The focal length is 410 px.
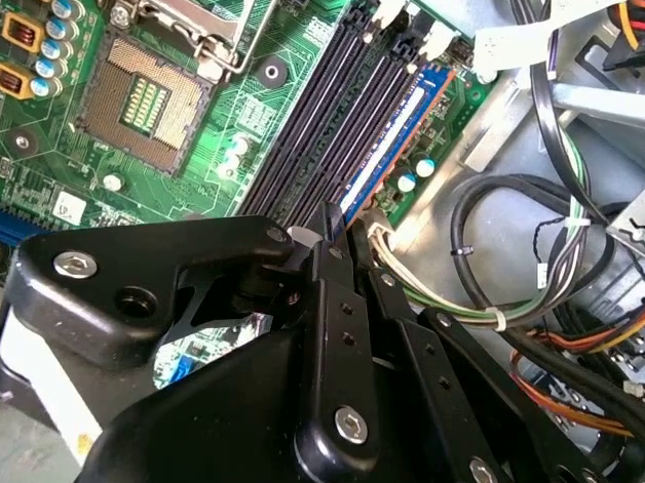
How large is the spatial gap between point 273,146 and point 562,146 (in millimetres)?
107

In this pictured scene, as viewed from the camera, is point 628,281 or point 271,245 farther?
point 628,281

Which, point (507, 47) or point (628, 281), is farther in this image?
point (628, 281)

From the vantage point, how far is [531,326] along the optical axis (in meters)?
0.228

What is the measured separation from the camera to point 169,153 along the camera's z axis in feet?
0.550

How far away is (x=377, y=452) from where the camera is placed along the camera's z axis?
0.061 m

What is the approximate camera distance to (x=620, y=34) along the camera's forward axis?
0.493 feet

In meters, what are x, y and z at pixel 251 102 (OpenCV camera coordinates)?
(-0.029, -0.056, 0.162)

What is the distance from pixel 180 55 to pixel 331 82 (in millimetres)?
58

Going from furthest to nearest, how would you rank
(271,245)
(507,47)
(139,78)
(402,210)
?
(402,210) → (139,78) → (507,47) → (271,245)

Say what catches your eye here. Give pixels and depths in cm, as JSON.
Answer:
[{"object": "socket", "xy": [147, 98], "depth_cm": 15.9}, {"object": "ram", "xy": [394, 134], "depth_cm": 16.0}]

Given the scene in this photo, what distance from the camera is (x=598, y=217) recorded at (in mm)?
153

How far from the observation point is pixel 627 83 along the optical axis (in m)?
0.170

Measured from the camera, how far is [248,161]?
0.173 metres

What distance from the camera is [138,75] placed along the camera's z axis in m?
0.154

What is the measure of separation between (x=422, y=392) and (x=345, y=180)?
0.364ft

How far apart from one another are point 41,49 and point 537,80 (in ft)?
0.571

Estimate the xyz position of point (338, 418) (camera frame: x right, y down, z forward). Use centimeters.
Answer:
(0.2, 2.7, 6.3)
